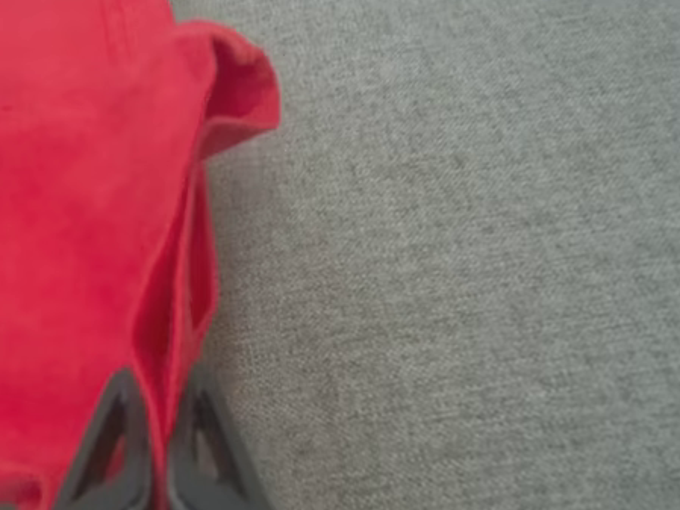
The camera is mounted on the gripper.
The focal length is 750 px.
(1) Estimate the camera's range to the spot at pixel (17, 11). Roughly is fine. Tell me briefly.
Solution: The depth is 19 centimetres.
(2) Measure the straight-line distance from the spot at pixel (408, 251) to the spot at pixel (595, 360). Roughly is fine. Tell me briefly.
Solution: Best guess: 4 centimetres.
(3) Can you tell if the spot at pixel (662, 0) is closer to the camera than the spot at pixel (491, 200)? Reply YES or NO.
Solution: NO
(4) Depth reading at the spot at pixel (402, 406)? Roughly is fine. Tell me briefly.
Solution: Around 13 centimetres.
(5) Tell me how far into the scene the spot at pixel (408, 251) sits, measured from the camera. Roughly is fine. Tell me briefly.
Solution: About 14 centimetres from the camera.
